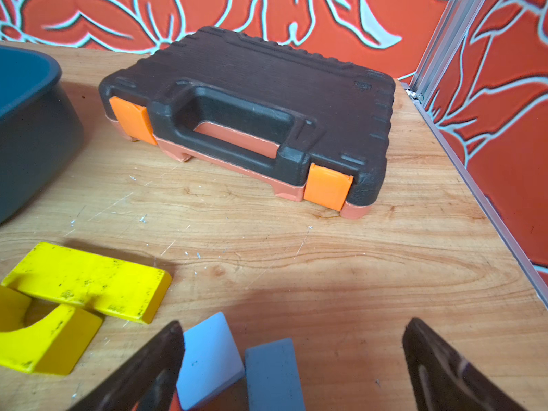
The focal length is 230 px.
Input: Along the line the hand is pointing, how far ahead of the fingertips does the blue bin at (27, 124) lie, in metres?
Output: 0.104 metres along the approach axis.
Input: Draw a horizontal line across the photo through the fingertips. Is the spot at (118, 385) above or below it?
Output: The spot at (118, 385) appears below the fingertips in the photo.
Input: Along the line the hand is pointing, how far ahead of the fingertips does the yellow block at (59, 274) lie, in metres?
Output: 0.049 metres along the approach axis.
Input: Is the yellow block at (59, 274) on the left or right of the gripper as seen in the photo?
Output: Left, judging by the image.
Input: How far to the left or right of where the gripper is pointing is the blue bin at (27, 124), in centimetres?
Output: Around 19.2 centimetres left.
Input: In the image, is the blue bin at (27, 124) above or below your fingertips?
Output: In the image, the blue bin at (27, 124) is above the fingertips.
